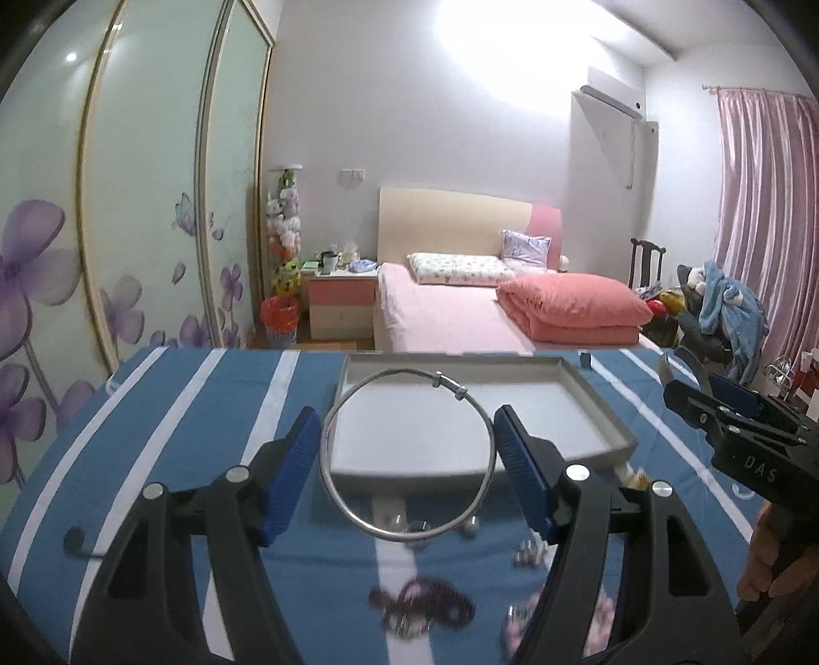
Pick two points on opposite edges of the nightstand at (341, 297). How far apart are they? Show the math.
Physical span: about 46.5 cm
Edges: (341, 270), (341, 339)
Span in pixels = 339 - 270 = 69 px
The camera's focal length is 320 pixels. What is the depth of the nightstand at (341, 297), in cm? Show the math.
Distance from the camera = focal length * physical span / span in pixels = 320 * 46.5 / 69 = 215.7 cm
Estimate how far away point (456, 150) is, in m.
2.01
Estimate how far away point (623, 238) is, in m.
2.47
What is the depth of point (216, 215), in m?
1.33
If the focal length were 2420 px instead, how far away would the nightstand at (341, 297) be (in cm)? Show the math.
Distance from the camera = focal length * physical span / span in pixels = 2420 * 46.5 / 69 = 1630.9 cm
